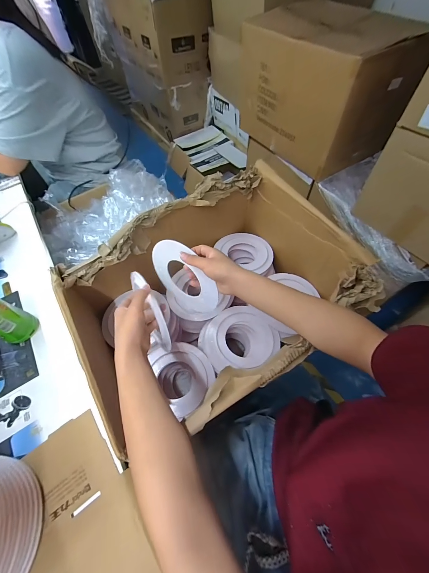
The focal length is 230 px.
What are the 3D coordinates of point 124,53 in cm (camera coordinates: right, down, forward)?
(-74.4, -191.2, 192.5)

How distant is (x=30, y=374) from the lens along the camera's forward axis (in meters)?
0.455

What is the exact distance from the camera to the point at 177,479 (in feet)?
0.967

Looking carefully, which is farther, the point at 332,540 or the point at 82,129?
the point at 82,129

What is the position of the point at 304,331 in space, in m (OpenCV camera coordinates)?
(0.158, 0.079, 0.409)

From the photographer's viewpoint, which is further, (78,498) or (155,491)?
(78,498)

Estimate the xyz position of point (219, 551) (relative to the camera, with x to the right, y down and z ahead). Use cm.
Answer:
(0.6, 29.3, 26.0)

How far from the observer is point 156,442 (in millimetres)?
312

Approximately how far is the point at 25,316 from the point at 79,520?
0.362m

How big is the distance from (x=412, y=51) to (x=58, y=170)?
1.311m

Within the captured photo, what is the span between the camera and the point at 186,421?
0.364m

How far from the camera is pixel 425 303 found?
1.160 metres

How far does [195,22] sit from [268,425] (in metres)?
2.126

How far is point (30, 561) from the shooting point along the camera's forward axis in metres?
0.311

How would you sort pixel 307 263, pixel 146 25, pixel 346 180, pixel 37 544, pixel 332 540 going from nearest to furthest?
pixel 332 540, pixel 37 544, pixel 307 263, pixel 346 180, pixel 146 25

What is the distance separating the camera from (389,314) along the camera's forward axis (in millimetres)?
1375

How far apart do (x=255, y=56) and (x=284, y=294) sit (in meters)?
1.086

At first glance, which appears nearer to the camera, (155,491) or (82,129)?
(155,491)

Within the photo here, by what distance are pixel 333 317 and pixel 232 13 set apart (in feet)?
5.614

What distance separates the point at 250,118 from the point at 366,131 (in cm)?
52.9

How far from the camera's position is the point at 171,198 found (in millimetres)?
836

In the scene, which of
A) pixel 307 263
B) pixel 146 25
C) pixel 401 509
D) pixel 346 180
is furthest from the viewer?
pixel 146 25

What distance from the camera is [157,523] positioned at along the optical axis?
0.268 meters
